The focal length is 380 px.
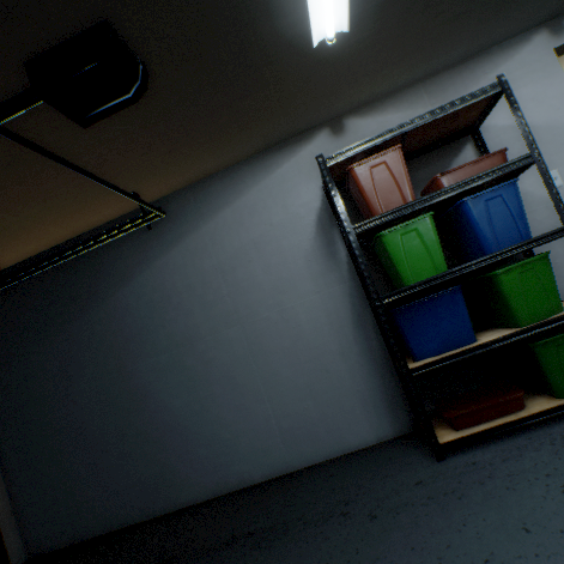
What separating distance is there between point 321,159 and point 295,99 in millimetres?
520

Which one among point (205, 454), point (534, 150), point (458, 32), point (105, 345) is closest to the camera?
point (534, 150)

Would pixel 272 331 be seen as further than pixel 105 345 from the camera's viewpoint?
No

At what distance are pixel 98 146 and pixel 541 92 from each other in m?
3.09

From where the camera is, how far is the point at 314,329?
9.82ft

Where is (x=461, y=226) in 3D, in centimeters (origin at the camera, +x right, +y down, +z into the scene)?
(115, -35, 243)

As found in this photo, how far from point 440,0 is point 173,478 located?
12.4 ft

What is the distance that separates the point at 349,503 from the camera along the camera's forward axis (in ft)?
6.94

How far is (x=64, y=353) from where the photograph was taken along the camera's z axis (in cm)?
336

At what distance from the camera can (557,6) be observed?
270 centimetres

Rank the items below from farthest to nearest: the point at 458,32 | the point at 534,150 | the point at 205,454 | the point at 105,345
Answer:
the point at 105,345, the point at 205,454, the point at 458,32, the point at 534,150

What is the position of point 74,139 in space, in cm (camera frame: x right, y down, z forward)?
(-116, -80, 223)

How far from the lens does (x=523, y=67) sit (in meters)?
2.86

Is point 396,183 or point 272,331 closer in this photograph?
point 396,183

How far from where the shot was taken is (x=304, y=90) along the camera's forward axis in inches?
101

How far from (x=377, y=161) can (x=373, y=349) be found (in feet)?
4.48

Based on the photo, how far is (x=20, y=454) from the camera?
11.1 ft

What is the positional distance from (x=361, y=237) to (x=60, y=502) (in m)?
3.38

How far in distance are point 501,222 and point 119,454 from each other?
11.1 feet

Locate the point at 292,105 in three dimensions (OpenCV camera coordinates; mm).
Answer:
(78, -1207, 2695)

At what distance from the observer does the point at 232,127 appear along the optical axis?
268 cm

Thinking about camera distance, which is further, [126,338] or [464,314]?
[126,338]

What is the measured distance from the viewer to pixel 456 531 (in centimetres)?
154
